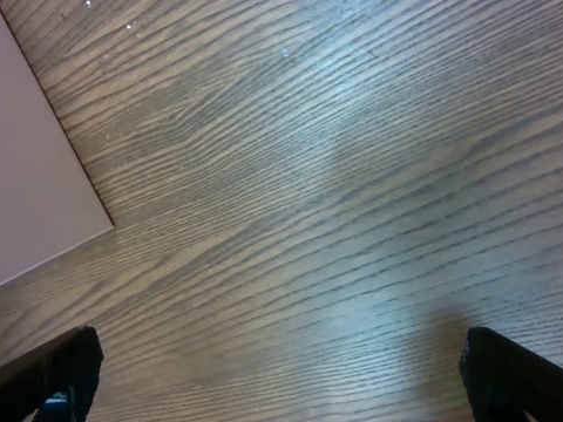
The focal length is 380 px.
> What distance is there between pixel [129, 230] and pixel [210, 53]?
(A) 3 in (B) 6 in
B
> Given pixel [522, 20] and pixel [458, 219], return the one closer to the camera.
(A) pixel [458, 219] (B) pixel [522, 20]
B
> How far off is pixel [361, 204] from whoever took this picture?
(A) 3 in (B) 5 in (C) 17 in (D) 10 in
D
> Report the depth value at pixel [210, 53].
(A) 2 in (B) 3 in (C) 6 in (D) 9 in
D
